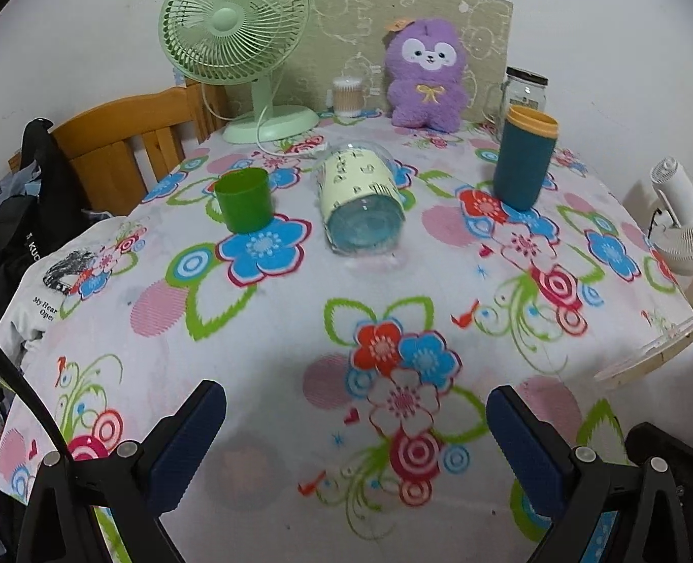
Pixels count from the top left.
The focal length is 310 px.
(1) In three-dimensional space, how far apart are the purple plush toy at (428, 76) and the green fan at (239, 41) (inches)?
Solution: around 11.6 inches
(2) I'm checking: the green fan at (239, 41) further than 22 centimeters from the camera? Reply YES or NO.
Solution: YES
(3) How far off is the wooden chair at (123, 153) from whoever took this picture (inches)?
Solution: around 23.9 inches
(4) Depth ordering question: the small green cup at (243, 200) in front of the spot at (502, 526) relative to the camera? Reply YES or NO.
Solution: NO
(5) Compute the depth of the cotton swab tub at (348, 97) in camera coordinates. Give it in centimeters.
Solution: around 50.6 centimeters
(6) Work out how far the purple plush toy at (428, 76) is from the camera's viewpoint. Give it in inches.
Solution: around 16.4 inches
